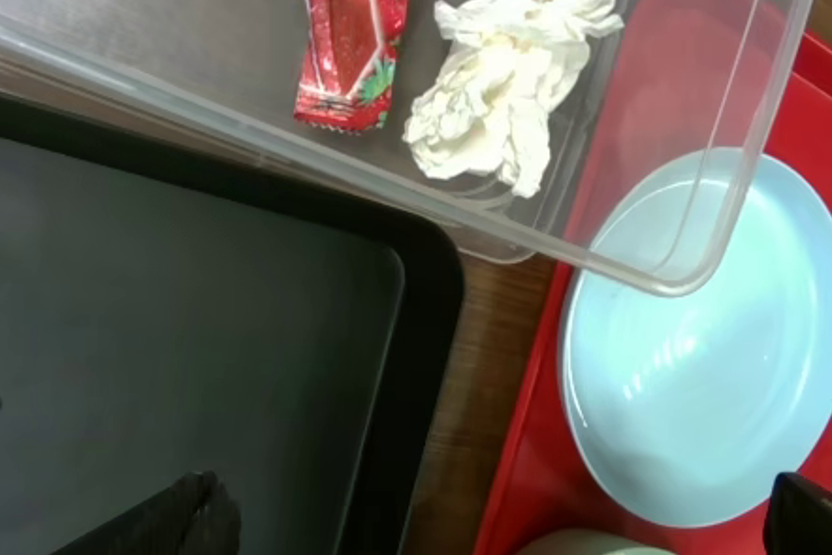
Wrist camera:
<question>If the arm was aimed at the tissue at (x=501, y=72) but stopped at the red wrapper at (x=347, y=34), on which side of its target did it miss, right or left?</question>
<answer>Left.</answer>
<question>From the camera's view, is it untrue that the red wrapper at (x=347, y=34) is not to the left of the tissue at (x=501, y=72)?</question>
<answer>Yes.</answer>
